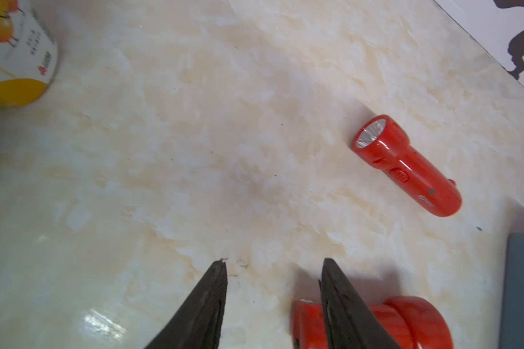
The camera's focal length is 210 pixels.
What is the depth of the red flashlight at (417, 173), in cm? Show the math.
Real size ≈ 12.2 cm
Edge pixels: (363, 126), (458, 209)
Apparent size = √((458 − 363)² + (209 − 126)²) = 126 px
Distance from the camera = focal length × real size ÷ apparent size = 210 × 12.2 ÷ 126 = 20.3 cm
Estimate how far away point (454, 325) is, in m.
0.21
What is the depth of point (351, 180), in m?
0.21
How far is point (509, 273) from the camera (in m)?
0.25
